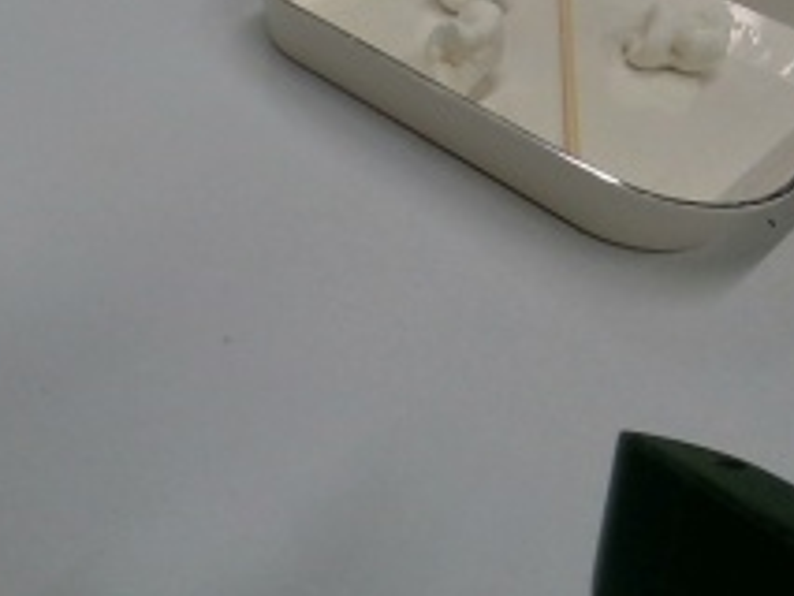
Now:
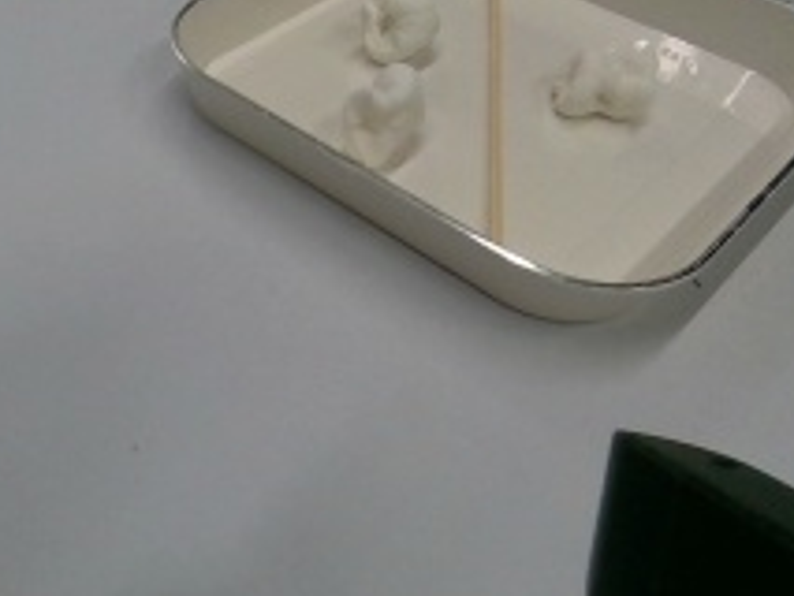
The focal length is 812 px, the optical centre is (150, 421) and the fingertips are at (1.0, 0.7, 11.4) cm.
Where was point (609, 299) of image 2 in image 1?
[695, 220]
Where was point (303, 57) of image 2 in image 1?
[382, 1]
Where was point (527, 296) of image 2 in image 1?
[611, 219]
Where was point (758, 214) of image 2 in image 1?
out of view
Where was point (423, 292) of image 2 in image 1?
[504, 216]
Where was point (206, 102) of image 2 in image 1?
[287, 36]
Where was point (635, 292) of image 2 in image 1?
[722, 213]
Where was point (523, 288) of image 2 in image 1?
[609, 209]
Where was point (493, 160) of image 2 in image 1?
[568, 102]
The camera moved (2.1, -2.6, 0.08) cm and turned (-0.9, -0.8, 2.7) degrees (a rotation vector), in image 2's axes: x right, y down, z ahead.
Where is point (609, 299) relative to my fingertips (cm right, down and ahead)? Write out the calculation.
Same point in image 1: (695, 220)
Lens distortion: small
Without the rotation = (695, 220) rotated by (0.9, 0.8, -2.7) degrees = (703, 178)
Parallax in y = 178 - 299 = -121 px
Pixels from centre = 178 - 421 = -243 px
Depth = (focal length * move down - pixels from centre * move ahead) / parallax = (812 * (-2.6) - (-243) * 0.08) / (-121) = (-2111.2 - (-19.44)) / (-121) = -2091.76 / (-121) = 17.3 cm
Right of the camera = (x - centre x) * depth / focal length = (609 - 150) * 17.3 / 812 = 9.8 cm
Down from the camera = (y - centre y) * depth / focal length = (299 - 421) * 17.3 / 812 = -2.6 cm
Offset = (right, down, depth) - fingertips = (9.8, -2.6, 17.3) - (1.0, 0.7, 11.4) = (8.8, -3.3, 5.9) cm
Is that point where the fingertips would close? no
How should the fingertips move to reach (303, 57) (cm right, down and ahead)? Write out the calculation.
Same point in image 1: (382, 1)
Lens distortion: small
Without the rotation = (382, 1) rotated by (0.9, 0.8, -2.7) degrees = (376, -28)
Parallax in y = -28 - 57 = -85 px
Pixels from centre = -28 - 421 = -449 px
Depth = (focal length * move down - pixels from centre * move ahead) / parallax = (812 * (-2.6) - (-449) * 0.08) / (-85) = (-2111.2 - (-35.92)) / (-85) = -2075.28 / (-85) = 24.4 cm
Right of the camera = (x - centre x) * depth / focal length = (303 - 150) * 24.4 / 812 = 4.6 cm
Down from the camera = (y - centre y) * depth / focal length = (57 - 421) * 24.4 / 812 = -10.9 cm
Offset = (right, down, depth) - fingertips = (4.6, -10.9, 24.4) - (1.0, 0.7, 11.4) = (3.6, -11.6, 13.0) cm
Is that point where the fingertips would close? no
